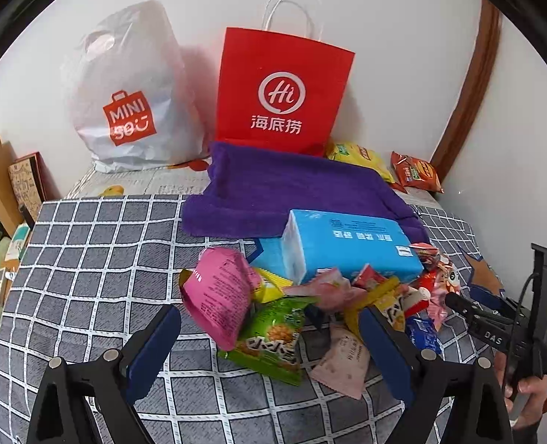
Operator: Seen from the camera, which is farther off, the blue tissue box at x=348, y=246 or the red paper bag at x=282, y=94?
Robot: The red paper bag
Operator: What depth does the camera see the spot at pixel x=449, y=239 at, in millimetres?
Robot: About 382 mm
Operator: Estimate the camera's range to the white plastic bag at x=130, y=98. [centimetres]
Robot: About 27.8 cm
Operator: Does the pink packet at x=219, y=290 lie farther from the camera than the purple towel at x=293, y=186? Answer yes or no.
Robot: No
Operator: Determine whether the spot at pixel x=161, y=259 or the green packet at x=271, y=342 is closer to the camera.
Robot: The green packet at x=271, y=342
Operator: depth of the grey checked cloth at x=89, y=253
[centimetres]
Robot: About 21.3 cm
